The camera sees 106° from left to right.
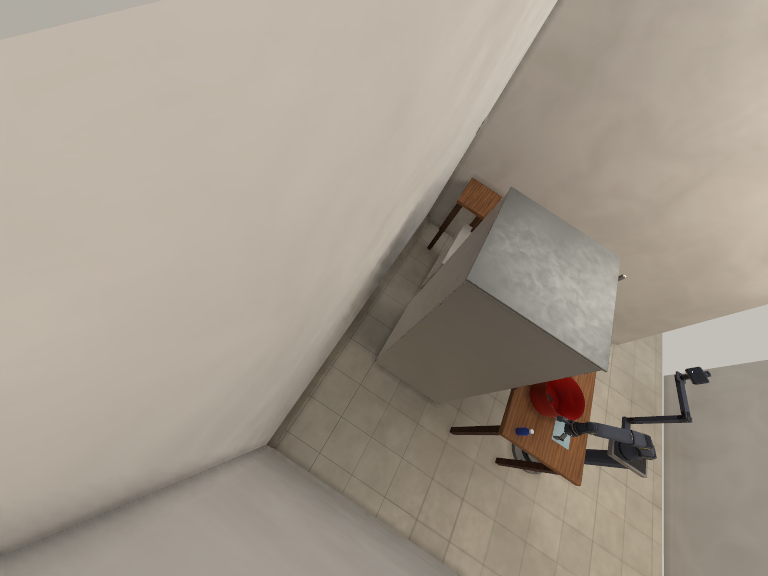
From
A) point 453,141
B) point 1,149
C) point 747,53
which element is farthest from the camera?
point 747,53

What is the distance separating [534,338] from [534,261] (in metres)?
0.366

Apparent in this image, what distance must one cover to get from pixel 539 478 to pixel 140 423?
3.259 meters

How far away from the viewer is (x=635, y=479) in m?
2.855

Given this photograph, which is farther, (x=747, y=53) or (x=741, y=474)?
(x=741, y=474)

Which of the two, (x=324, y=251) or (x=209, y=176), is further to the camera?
(x=324, y=251)

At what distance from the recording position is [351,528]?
1.129m

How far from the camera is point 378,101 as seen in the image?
12.24 inches

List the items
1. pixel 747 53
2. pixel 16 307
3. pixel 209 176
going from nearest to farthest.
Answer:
1. pixel 16 307
2. pixel 209 176
3. pixel 747 53

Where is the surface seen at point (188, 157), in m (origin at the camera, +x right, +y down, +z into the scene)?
(-0.098, -0.066, 0.146)

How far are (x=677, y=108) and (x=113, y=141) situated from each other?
2873mm

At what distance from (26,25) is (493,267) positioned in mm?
1354

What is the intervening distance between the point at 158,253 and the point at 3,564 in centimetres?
24.3

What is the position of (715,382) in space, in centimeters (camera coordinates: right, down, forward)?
(345.7, 98.6, 303.4)

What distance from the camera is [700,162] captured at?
2.001 metres

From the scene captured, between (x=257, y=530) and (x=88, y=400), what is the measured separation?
0.498 m

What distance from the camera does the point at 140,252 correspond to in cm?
15.4

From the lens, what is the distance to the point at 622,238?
2.619m

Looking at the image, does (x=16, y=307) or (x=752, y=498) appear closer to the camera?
(x=16, y=307)

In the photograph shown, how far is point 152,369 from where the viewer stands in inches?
9.03

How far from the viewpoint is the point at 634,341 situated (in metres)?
3.667

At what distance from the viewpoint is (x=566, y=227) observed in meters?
1.570

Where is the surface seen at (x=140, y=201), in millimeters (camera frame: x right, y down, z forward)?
(-115, -41, 137)
